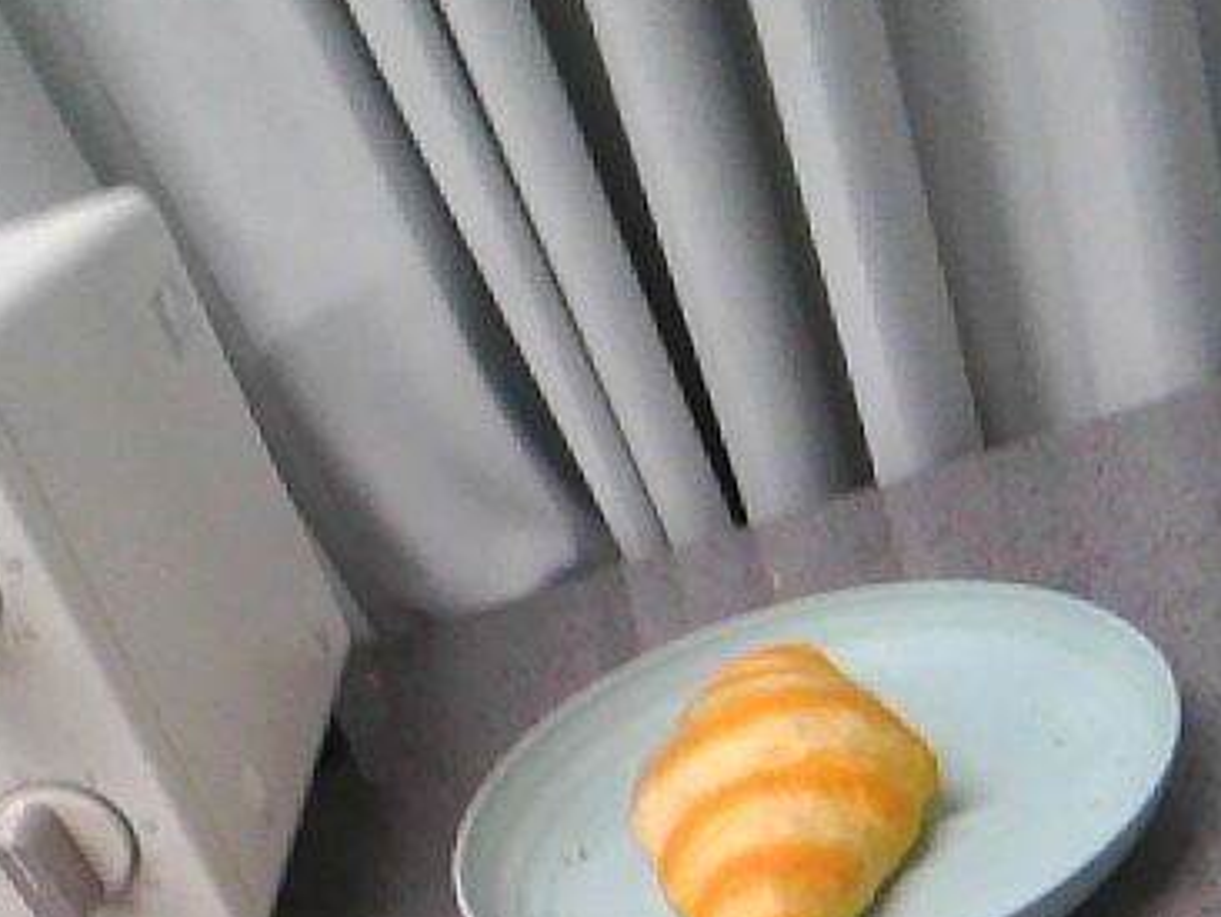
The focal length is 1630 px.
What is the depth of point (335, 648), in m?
0.579
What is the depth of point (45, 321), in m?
0.421
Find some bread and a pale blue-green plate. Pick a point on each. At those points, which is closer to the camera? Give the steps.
Bread: at (782, 805), depth ~ 40.3 cm
Pale blue-green plate: at (1042, 698), depth ~ 47.2 cm
Comparison: 40.3 < 47.2
Answer: bread
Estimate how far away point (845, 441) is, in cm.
69.3
